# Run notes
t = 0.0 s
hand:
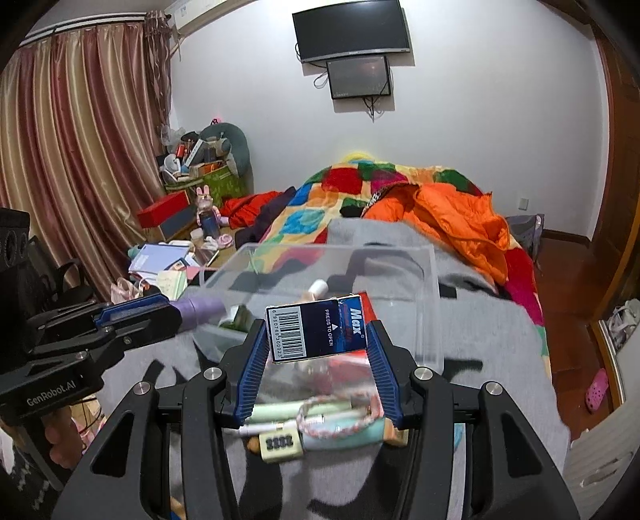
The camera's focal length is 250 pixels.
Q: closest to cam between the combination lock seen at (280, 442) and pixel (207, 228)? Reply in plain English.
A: From the camera's viewpoint, the closer of the combination lock seen at (280, 442) and pixel (207, 228) is the combination lock seen at (280, 442).
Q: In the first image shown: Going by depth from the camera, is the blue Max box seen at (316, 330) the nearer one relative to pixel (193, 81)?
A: yes
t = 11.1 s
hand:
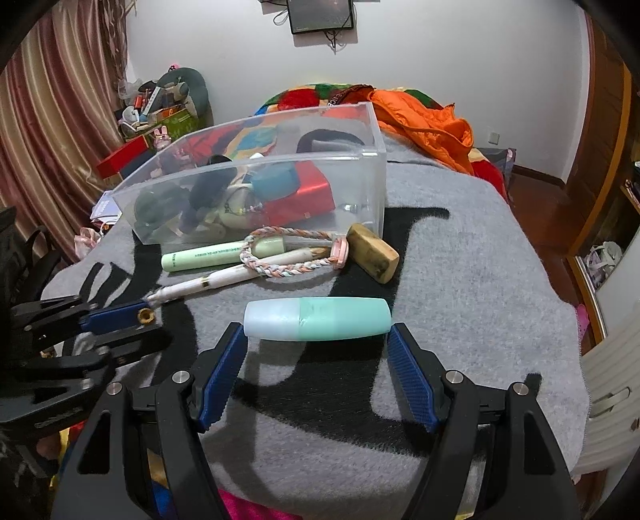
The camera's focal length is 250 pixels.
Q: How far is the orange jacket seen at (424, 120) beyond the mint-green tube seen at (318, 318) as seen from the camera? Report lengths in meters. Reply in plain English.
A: Depth-wise, the orange jacket seen at (424, 120) exceeds the mint-green tube seen at (318, 318) by 0.309 metres.
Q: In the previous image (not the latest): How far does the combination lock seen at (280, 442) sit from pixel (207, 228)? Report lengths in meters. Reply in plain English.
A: Pixel (207, 228) and the combination lock seen at (280, 442) sit about 1.190 metres from each other.
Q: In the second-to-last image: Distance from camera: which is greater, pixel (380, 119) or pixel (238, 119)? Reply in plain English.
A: Of the pair pixel (380, 119) and pixel (238, 119), the one farther out is pixel (238, 119).
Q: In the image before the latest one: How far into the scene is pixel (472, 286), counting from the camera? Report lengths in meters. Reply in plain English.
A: The camera depth at pixel (472, 286) is 0.379 metres.
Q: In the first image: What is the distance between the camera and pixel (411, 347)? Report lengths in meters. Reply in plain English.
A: Pixel (411, 347) lies at roughly 0.243 metres from the camera.
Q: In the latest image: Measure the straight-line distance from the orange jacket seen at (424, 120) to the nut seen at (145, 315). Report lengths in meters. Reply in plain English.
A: The 3D distance between the orange jacket seen at (424, 120) and the nut seen at (145, 315) comes to 0.564 metres.
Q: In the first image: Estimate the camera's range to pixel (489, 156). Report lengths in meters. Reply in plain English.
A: The camera is separated from pixel (489, 156) by 1.280 metres.
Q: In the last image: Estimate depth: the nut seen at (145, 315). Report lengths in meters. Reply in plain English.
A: In camera coordinates, the nut seen at (145, 315) has a depth of 0.150 metres.
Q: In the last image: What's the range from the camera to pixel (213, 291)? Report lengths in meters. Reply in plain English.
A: From where the picture was taken, pixel (213, 291) is about 0.166 metres away.
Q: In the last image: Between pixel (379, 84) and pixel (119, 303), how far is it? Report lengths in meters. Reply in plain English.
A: The vector from pixel (119, 303) to pixel (379, 84) has a length of 1.791 metres.
